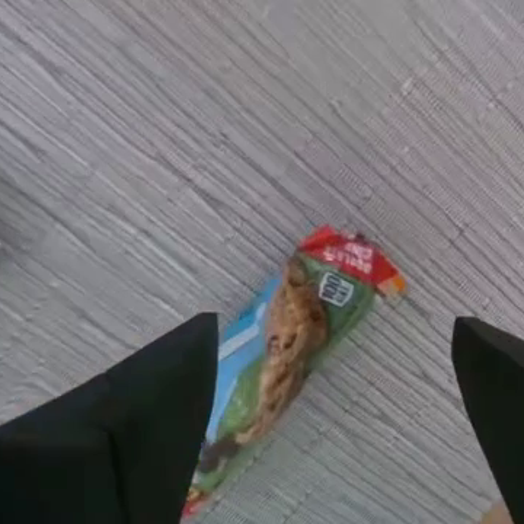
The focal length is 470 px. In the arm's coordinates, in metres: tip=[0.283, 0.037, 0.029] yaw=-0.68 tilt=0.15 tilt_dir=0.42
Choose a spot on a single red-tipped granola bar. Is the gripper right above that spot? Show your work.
Single red-tipped granola bar: at (293, 354)
Spot straight below the gripper: (334, 331)
Offset right in the picture: about -0.010 m
Offset up in the picture: about -0.005 m
Picture right, in the arm's axes = (cos(yaw), sin(yaw)) = (cos(-0.68), sin(-0.68)) = (0.778, -0.629)
Picture up, in the arm's axes = (-sin(yaw), cos(yaw)) = (0.629, 0.778)
Move = offset right * picture right + offset up * picture up = -0.010 * (0.778, -0.629) + (-0.005) * (0.629, 0.778) = (-0.011, 0.002) m
New position = tip + move = (0.283, 0.037) + (-0.011, 0.002) = (0.272, 0.039) m
Distance to move = sqrt((-0.011)^2 + 0.002^2) = 0.011 m
Lined up (within 0.02 m)? 0.011 < 0.02, so yes
